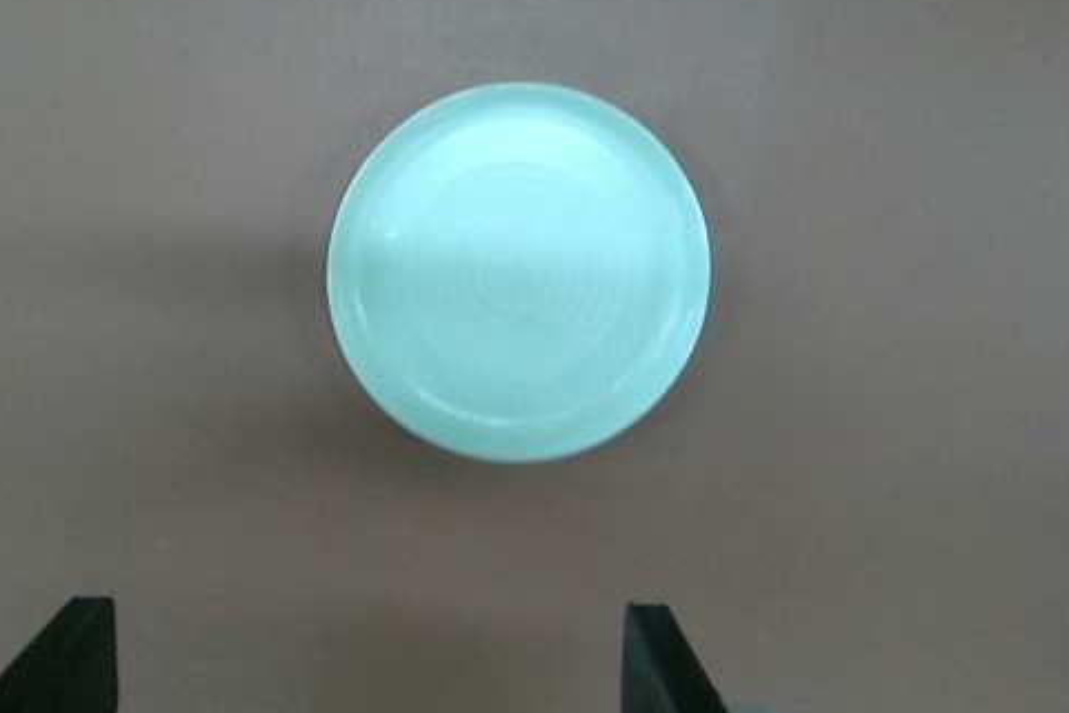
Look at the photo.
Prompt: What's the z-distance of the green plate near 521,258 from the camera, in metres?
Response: 0.426 metres.

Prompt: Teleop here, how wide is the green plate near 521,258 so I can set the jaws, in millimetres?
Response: 189 millimetres.

